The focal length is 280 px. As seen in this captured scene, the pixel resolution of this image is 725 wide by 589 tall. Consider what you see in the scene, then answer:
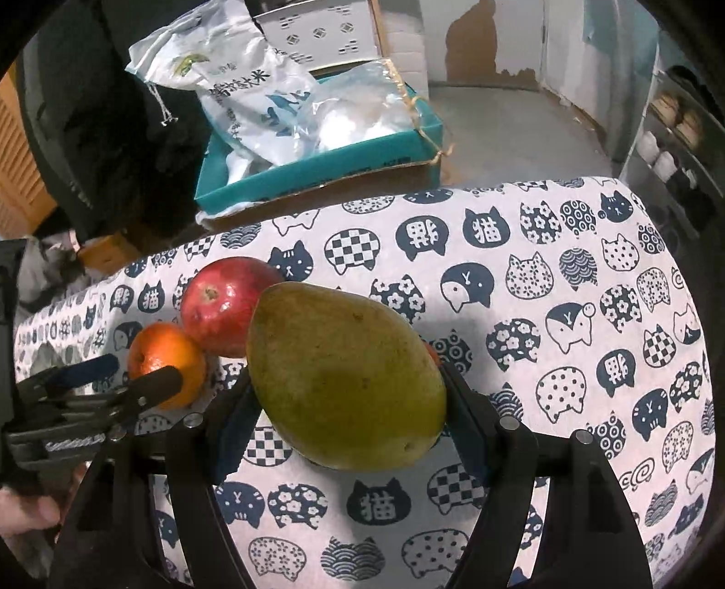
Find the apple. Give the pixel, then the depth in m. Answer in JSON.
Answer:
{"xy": [225, 304], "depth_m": 0.149}

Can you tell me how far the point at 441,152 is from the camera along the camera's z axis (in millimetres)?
332

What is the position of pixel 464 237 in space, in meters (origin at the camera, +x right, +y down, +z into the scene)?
(0.075, -0.042, 0.194)

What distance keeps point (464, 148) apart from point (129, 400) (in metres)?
1.058

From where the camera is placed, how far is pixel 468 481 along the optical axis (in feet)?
0.442

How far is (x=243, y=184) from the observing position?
0.317 metres

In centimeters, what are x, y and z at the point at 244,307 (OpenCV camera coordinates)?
(-6.8, 0.8, 15.3)

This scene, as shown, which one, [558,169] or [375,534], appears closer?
[375,534]

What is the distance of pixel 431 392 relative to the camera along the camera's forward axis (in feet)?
0.294

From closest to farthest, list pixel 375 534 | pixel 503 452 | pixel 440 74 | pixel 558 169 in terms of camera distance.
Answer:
pixel 503 452
pixel 375 534
pixel 558 169
pixel 440 74

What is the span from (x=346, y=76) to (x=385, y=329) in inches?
13.54

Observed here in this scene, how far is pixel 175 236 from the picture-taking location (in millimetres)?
653

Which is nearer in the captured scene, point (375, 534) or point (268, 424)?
point (375, 534)

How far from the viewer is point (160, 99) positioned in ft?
0.832

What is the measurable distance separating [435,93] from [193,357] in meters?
1.463

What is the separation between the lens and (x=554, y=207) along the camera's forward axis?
18.9 centimetres

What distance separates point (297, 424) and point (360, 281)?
132mm

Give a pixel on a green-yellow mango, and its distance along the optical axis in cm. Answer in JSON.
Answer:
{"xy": [345, 377], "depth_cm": 8.0}

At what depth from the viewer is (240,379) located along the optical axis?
0.313 ft
